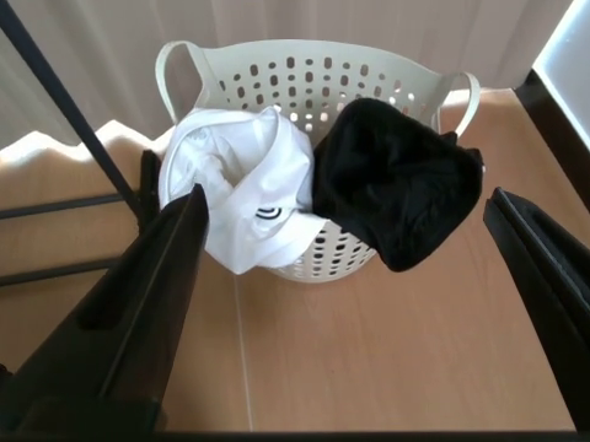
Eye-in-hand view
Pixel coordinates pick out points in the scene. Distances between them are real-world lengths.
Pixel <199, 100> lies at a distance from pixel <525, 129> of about 858 mm.
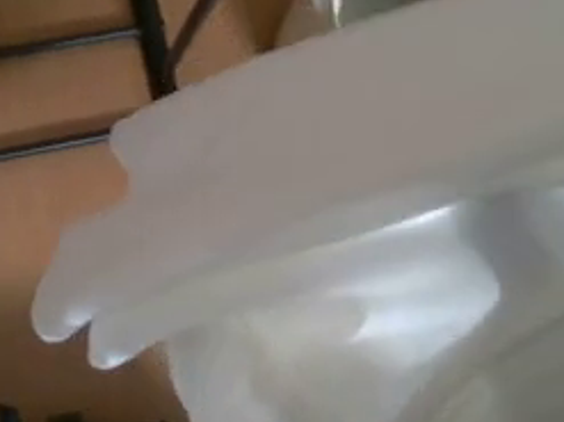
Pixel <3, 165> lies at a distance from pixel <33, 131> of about 73 mm.
